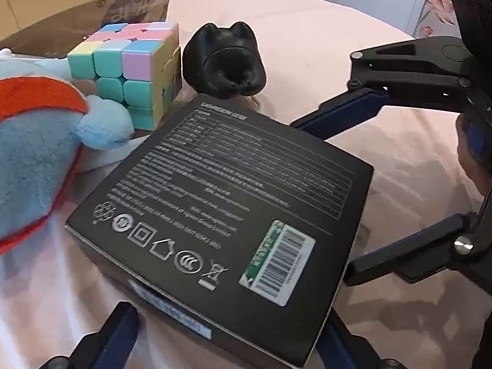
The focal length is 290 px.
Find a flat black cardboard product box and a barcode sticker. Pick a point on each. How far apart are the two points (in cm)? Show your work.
Flat black cardboard product box: at (225, 213), depth ≈ 10.4 cm
Barcode sticker: at (278, 263), depth ≈ 9.5 cm
Gap in the image plane ≈ 2.4 cm
Depth gap = 10.4 − 9.5 = 0.9 cm
Distance = √(gap in the image plane² + depth gap²) = √(2.4² + 0.9²) = 2.6 cm
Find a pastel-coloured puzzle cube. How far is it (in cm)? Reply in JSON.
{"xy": [132, 69], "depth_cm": 14.2}
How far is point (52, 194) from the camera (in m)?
0.124
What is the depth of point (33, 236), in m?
0.133
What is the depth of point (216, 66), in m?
0.160
